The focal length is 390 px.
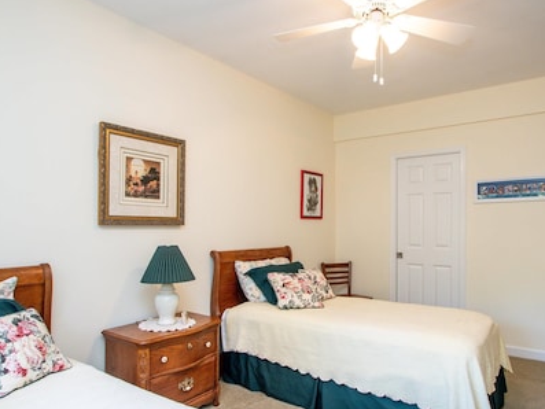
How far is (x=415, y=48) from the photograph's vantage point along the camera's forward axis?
2933 millimetres

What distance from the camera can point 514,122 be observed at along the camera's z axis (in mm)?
3576

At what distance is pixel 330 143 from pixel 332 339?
2.78m

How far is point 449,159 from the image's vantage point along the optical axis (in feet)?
13.0

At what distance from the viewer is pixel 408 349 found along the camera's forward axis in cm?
217

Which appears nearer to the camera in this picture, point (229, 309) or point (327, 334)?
point (327, 334)

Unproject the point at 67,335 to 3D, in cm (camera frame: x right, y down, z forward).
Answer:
(-118, 77, 238)

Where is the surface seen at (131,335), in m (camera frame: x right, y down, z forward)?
(-0.82, 0.78, 2.37)

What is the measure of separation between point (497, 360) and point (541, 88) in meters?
2.53

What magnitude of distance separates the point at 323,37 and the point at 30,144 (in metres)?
1.95

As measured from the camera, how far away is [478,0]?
2269mm

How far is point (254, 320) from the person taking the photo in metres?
2.93

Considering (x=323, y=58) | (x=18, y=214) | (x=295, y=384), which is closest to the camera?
(x=18, y=214)

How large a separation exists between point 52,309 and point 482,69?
3.64 metres

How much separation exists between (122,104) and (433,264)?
10.8ft

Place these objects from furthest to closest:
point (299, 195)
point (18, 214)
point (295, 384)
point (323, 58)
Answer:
point (299, 195)
point (323, 58)
point (295, 384)
point (18, 214)

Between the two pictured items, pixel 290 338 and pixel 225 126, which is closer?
pixel 290 338

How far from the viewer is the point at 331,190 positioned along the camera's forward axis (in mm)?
4711

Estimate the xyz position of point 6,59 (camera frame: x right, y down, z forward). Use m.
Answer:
(-1.37, -0.74, 2.22)

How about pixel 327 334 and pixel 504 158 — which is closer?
pixel 327 334

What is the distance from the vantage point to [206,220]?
323 cm

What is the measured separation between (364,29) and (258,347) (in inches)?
87.9

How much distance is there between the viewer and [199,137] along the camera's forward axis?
10.5ft
